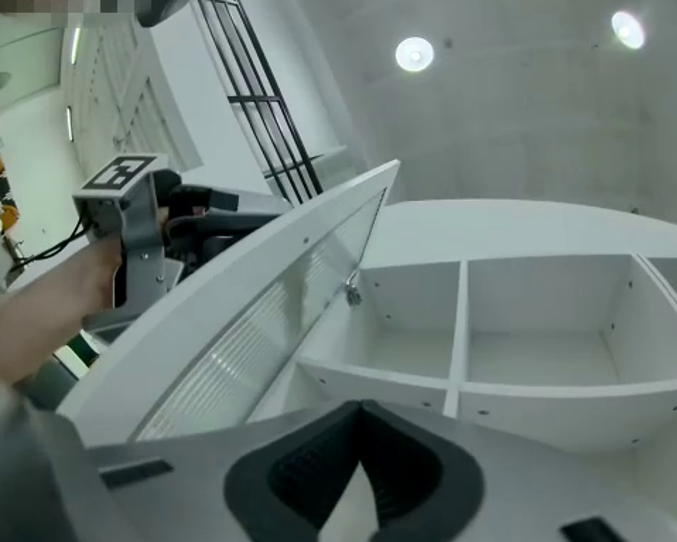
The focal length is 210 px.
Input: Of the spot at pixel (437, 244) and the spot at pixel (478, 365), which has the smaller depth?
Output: spot at pixel (478, 365)
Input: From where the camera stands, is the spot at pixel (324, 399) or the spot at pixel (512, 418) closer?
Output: spot at pixel (512, 418)
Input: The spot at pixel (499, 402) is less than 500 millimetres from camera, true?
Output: Yep
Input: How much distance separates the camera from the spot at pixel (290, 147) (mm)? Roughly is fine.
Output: 2255
